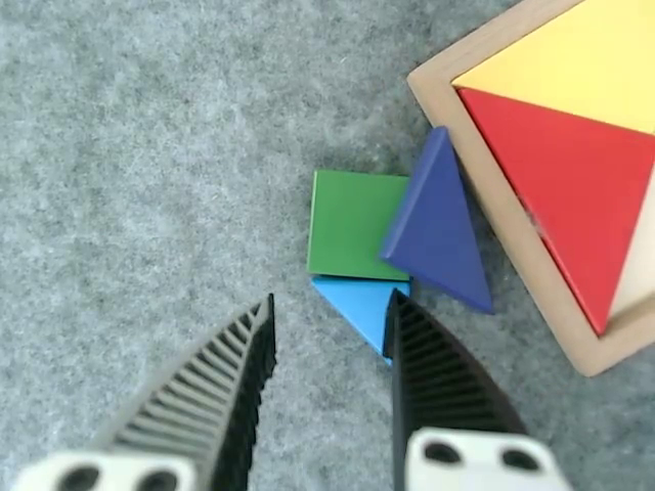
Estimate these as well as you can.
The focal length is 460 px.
Question: Identify the one closer to the camera: the green square at pixel (350, 226) or pixel (64, 244).
Answer: The green square at pixel (350, 226).

Question: Pick the farther one: pixel (88, 357) or the dark blue triangle at pixel (439, 233).
Answer: Pixel (88, 357).

Question: What distance separates pixel (45, 305) from the light blue triangle at pixel (358, 310)? Roughly is fine.
Answer: About 118 mm.

Question: Find the depth of pixel (45, 305). Roughly is fine.
Answer: About 177 mm.

Question: Could you estimate how far the light blue triangle at pixel (358, 310) is from the camera? Roughly is fine.
Answer: About 156 mm.

